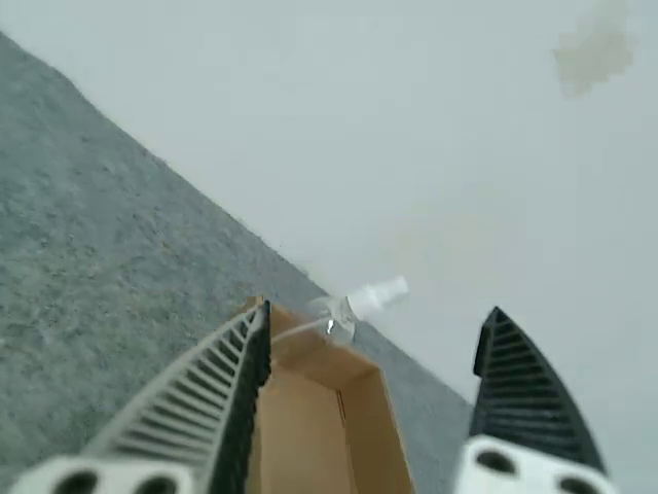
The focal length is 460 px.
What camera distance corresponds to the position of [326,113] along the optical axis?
0.460 metres

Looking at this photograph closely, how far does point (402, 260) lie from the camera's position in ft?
1.843

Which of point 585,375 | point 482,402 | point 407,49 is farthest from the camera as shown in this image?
point 585,375

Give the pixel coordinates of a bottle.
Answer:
[355, 307]

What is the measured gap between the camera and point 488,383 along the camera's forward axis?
0.092 metres

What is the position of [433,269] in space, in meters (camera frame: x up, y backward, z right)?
(-0.020, -0.561, 0.129)

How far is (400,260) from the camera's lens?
56.0 cm

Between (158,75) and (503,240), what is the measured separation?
1.311 feet

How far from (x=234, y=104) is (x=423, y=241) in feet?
0.838

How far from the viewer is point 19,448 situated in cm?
22.1

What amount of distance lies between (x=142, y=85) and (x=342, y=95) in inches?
7.63

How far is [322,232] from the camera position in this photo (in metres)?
0.541

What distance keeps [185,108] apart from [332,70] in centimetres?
15.0

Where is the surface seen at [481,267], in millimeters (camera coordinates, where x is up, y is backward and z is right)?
(-17, -548, 183)

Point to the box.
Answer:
[350,413]

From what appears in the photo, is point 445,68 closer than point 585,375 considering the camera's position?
Yes

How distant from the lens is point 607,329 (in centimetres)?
58.5

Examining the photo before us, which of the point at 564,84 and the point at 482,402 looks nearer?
the point at 482,402

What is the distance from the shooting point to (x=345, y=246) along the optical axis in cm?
55.2
